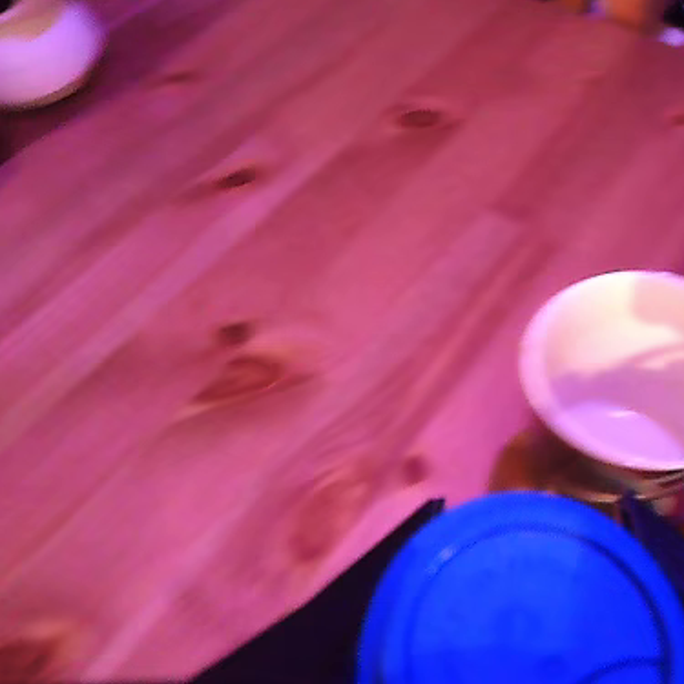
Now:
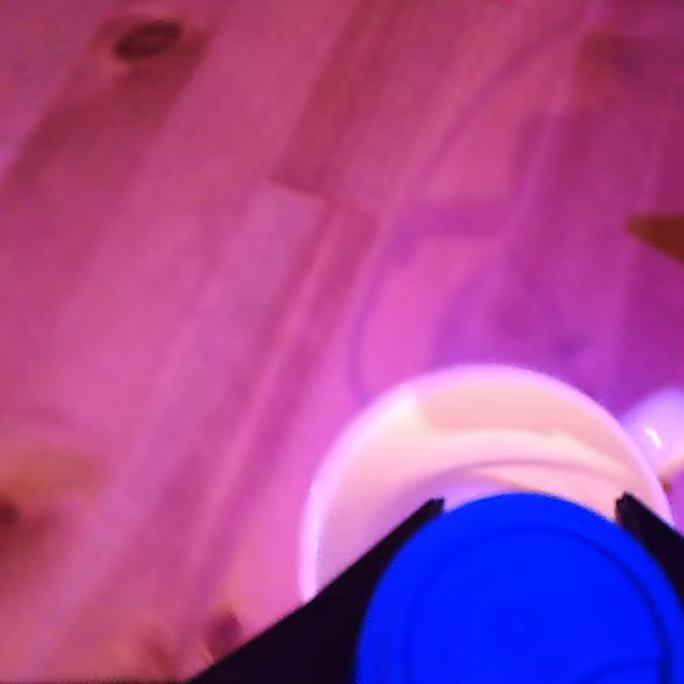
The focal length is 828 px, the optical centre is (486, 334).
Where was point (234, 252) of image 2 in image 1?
[457, 246]
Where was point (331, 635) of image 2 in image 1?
on the gripper
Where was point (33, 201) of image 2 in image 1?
[327, 195]
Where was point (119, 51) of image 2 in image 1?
[399, 122]
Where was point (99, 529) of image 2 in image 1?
[339, 389]
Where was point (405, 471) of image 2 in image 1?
[579, 348]
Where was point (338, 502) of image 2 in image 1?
[546, 328]
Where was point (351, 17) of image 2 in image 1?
[557, 127]
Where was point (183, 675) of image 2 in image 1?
[382, 488]
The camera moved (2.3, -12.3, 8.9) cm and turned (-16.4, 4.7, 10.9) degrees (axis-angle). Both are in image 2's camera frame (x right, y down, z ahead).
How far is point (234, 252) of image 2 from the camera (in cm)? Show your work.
Same point in image 1: (457, 246)
Lens distortion: small
Corrected for the turn = (457, 246) rotated by (16.4, -4.7, -10.9) degrees = (342, 6)
Disparity in y = 6 - 252 = -246 px
Pixels from centre = 6 - 334 = -328 px
Depth = (focal length * move down - pixels from centre * move ahead) / disparity = (828 * (-12.3) - (-328) * 8.9) / (-246) = (-10184.4 - (-2919.2)) / (-246) = -7265.2 / (-246) = 29.5 cm
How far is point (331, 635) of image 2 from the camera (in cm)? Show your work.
Same point in image 1: it moves with the camera, so can't triangulate
Depth by eye ≈ 9.0 cm
